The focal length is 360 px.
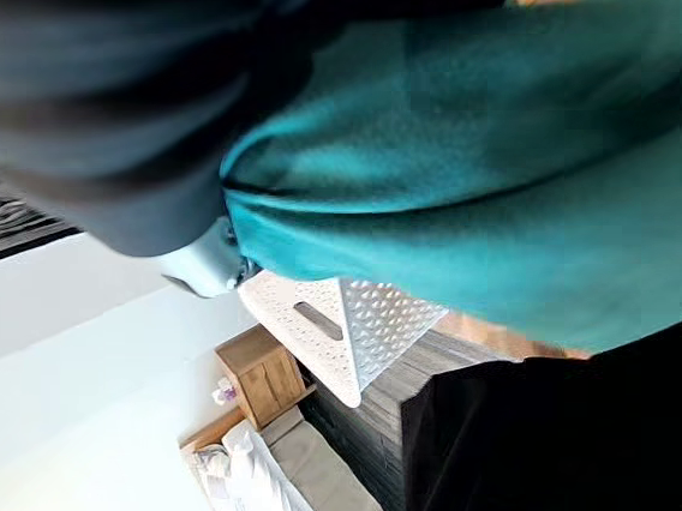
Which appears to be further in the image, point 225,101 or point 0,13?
point 225,101

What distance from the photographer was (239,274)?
15.0 cm

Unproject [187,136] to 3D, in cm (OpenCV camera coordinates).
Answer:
(-3.8, -3.0, 9.0)

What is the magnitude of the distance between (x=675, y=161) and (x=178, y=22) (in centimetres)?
12.5

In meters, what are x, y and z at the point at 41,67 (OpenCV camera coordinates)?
(-0.057, -0.036, 0.066)

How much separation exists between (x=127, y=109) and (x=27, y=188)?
27 mm

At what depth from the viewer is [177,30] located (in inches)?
2.81

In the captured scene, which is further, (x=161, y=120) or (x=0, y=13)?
(x=161, y=120)

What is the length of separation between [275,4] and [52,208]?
6.9cm

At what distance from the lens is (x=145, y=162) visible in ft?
0.289

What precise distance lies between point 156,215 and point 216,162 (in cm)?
2.4

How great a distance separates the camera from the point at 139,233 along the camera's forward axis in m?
0.088

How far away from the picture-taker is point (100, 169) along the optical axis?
0.233 ft

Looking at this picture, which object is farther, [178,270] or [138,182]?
[178,270]

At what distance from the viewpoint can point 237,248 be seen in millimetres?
138

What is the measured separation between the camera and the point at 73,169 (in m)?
0.068

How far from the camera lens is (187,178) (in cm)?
9.5

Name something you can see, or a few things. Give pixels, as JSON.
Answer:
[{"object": "basket", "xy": [346, 318]}, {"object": "teal cloth", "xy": [490, 161]}]
